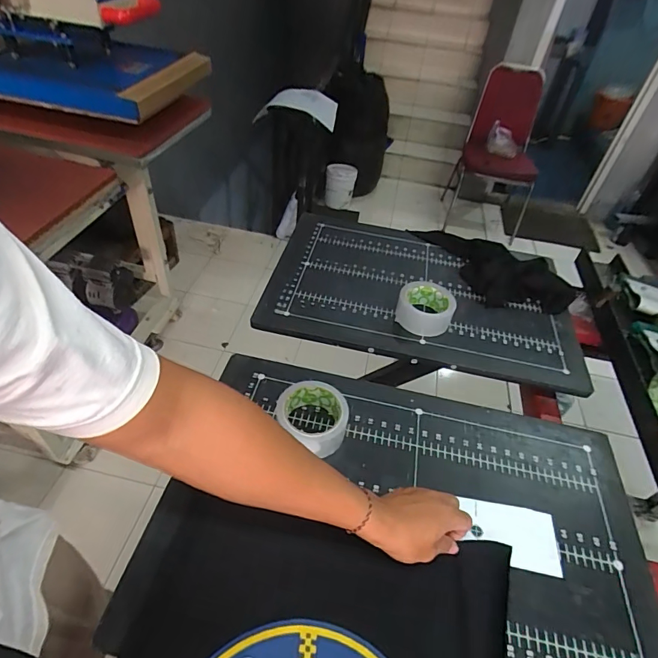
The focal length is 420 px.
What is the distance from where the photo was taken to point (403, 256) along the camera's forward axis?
2.943 ft

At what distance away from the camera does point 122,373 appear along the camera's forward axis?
28.4cm

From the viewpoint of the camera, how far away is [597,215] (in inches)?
86.35

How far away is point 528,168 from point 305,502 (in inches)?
71.55

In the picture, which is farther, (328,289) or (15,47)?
(15,47)

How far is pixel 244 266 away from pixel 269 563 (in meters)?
1.735

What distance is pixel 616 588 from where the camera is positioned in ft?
1.592

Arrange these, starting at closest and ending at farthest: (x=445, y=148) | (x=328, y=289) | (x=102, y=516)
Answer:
(x=328, y=289), (x=102, y=516), (x=445, y=148)

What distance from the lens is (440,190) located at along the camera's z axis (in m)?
2.441

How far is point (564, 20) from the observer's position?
1.358 metres

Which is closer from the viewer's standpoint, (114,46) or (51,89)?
(51,89)

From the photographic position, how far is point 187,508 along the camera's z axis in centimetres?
48.9

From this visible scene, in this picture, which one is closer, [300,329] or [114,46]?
[300,329]

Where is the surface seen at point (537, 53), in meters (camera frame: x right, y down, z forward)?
(0.698, -0.926, 1.405)

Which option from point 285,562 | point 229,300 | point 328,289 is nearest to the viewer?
point 285,562

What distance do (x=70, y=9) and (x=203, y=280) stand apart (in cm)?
123.5

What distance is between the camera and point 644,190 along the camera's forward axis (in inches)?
74.02

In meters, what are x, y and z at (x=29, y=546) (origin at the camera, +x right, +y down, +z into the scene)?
(-0.330, 0.239, 0.461)

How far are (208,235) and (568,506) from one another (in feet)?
6.801

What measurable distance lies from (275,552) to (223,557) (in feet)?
0.192

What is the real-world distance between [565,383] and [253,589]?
55.6cm

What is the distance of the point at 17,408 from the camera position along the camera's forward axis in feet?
0.838

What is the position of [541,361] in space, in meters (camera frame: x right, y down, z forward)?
(0.362, 0.055, 0.714)
